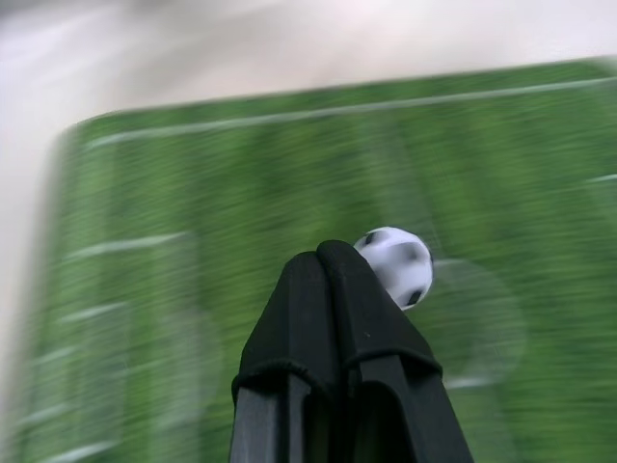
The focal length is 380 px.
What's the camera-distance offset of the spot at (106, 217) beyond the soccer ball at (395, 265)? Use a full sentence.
From the viewpoint, the spot at (106, 217) is farther than the soccer ball at (395, 265) by approximately 4.2 centimeters.
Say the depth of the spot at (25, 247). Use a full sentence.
From where the picture was taken, the spot at (25, 247) is about 13.2 centimeters away.
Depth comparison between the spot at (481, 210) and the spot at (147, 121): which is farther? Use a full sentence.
In this photo, of the spot at (481, 210) and the spot at (147, 121), the more distant one is the spot at (147, 121).
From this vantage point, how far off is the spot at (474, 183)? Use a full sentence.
The spot at (474, 183) lies at roughly 14.4 centimeters from the camera.
